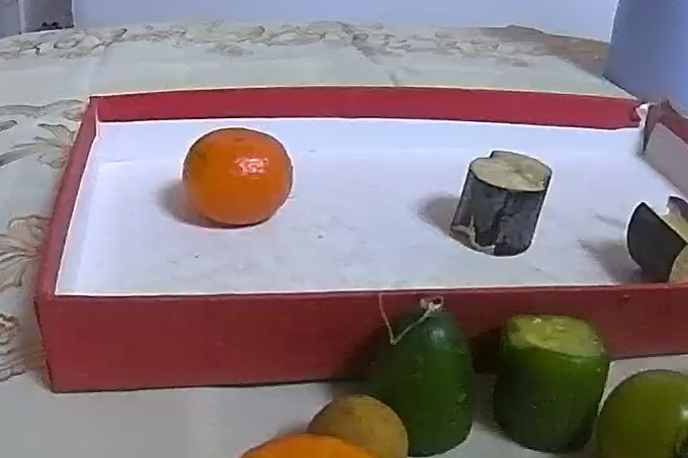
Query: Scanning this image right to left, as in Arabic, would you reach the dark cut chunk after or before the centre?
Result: Before.
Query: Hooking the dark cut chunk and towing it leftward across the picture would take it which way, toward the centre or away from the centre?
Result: Toward the centre.
